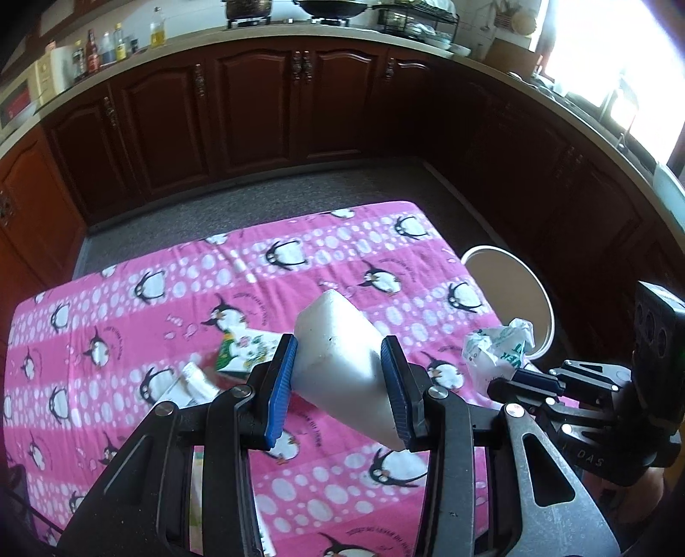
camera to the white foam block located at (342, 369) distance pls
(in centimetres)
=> 9.8 centimetres
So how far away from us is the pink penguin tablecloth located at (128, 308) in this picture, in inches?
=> 10.3 inches
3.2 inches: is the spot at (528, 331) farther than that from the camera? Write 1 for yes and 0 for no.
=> 1
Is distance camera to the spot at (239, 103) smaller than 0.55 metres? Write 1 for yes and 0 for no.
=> 0
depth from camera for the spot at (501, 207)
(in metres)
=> 1.101 metres
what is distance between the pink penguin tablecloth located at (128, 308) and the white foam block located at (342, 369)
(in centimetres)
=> 32.1 centimetres
